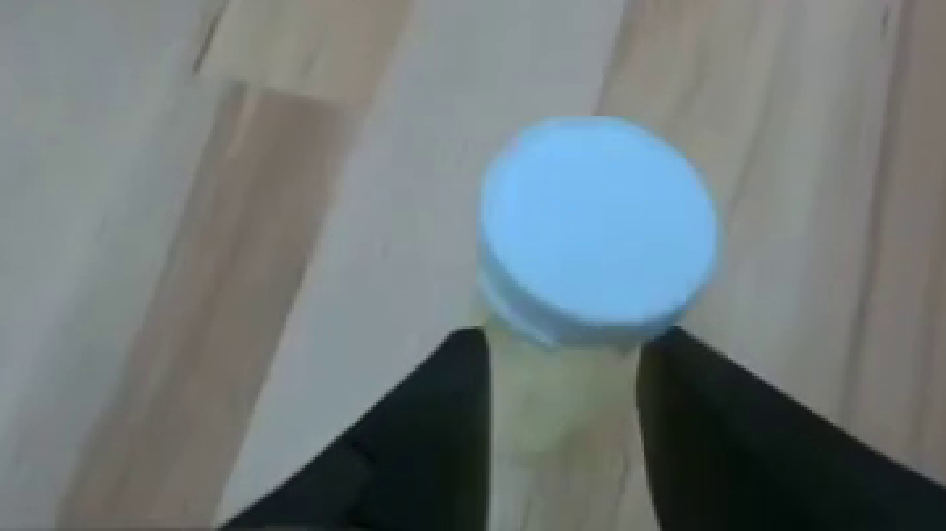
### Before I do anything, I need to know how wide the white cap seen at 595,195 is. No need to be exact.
I'd estimate 26 mm.

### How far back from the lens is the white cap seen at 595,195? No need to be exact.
Somewhere near 96 mm.

